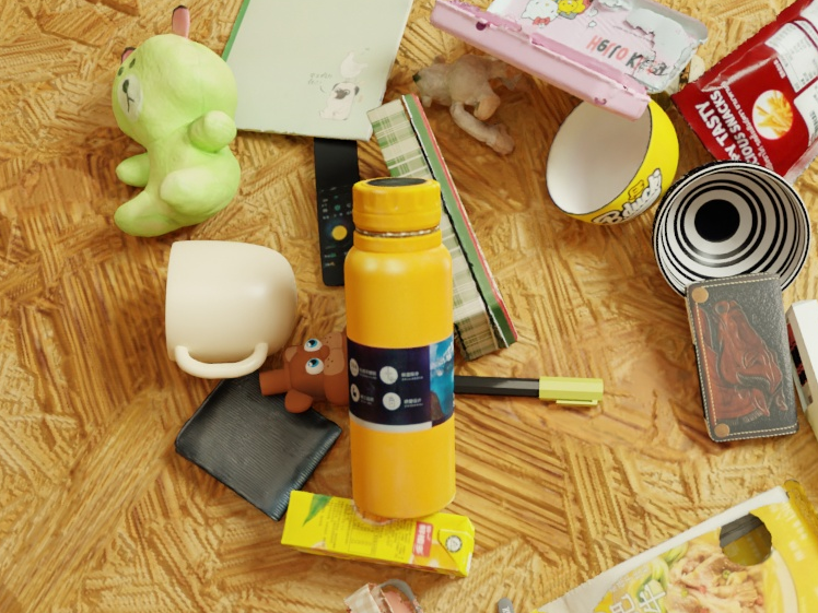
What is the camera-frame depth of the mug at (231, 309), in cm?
80.8
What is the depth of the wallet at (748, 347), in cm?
77.0
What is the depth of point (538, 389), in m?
0.793
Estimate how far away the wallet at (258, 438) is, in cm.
80.3
